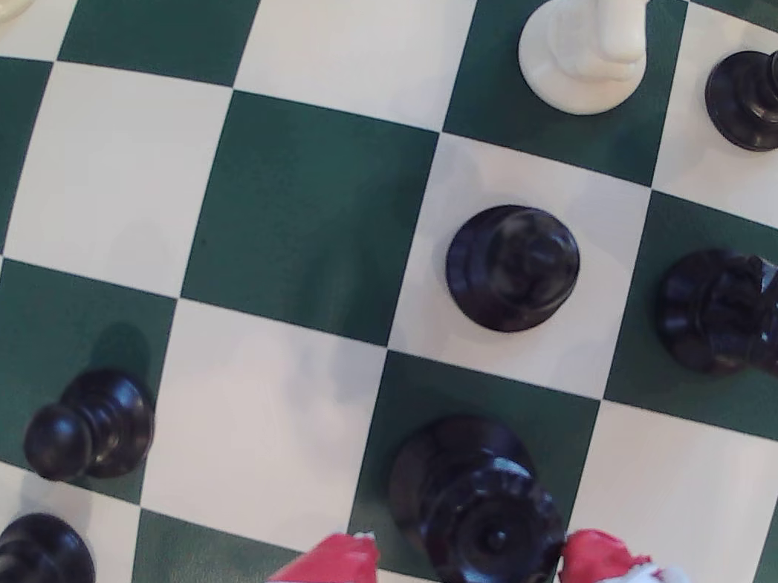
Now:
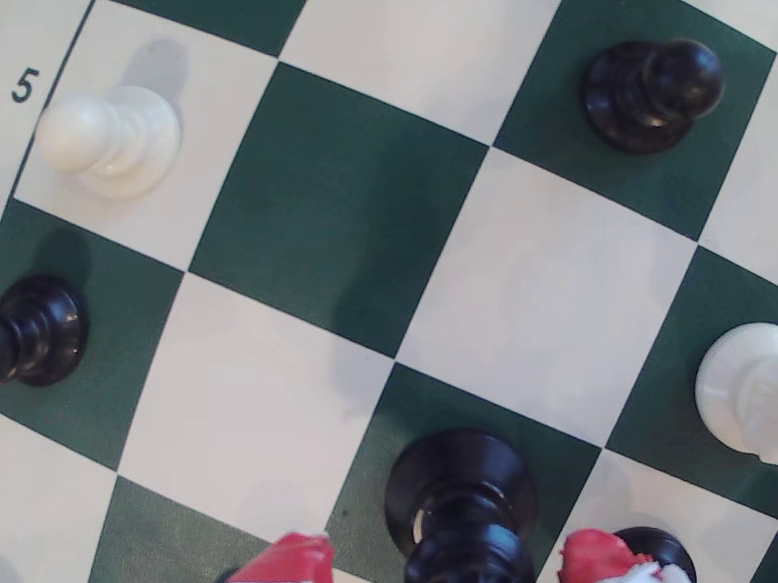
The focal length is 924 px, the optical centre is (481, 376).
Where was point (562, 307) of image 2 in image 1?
[381, 15]
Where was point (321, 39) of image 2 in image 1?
out of view
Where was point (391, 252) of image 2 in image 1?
[223, 3]
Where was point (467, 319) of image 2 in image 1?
[295, 42]
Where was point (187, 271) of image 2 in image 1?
[57, 62]
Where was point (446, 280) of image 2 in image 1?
[273, 14]
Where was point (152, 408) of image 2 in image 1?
[31, 187]
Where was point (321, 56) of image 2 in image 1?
out of view
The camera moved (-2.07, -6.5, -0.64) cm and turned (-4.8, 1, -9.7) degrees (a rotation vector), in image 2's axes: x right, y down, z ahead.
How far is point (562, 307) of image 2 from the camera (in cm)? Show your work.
In image 1: (381, 15)
Lens distortion: too large to triangulate
Estimated depth ≈ 14.6 cm
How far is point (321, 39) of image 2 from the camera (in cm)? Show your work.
In image 1: out of view, so can't triangulate
Estimated depth ≈ 13.6 cm
